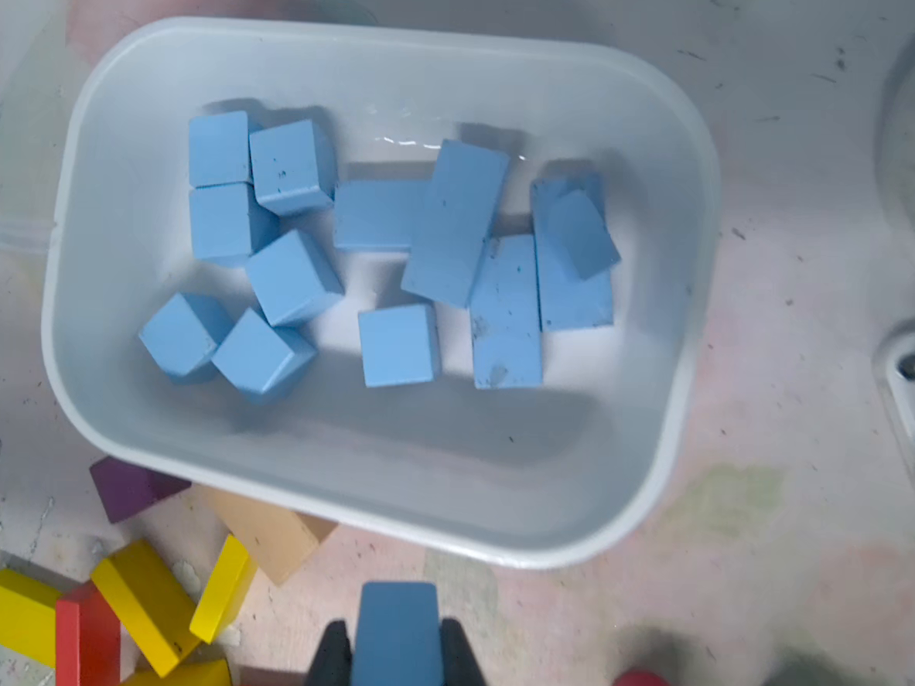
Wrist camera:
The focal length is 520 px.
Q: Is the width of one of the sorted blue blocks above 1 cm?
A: Yes.
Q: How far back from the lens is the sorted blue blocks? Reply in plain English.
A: Looks like 21.6 cm.
